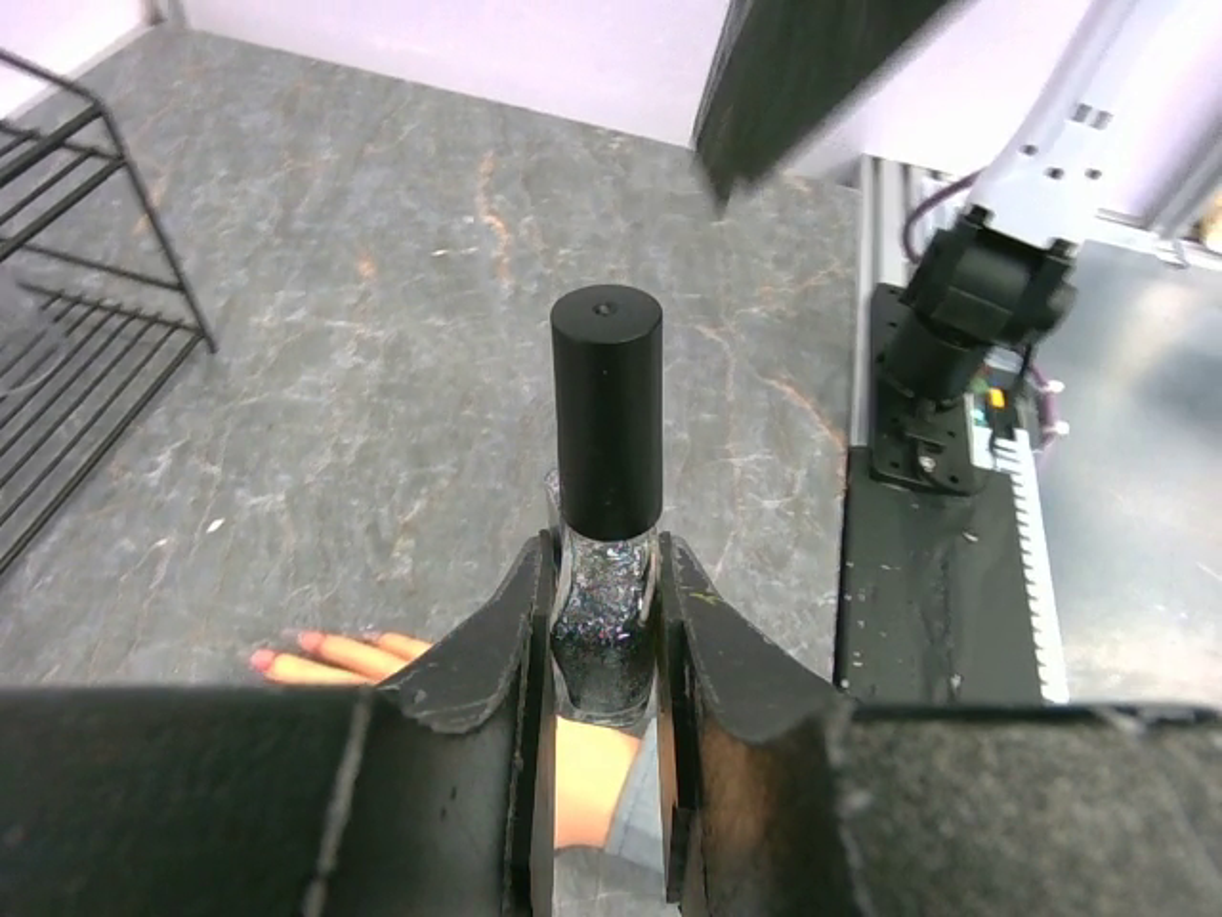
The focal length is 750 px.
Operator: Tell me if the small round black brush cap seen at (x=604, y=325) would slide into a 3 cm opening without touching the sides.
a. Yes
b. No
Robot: a
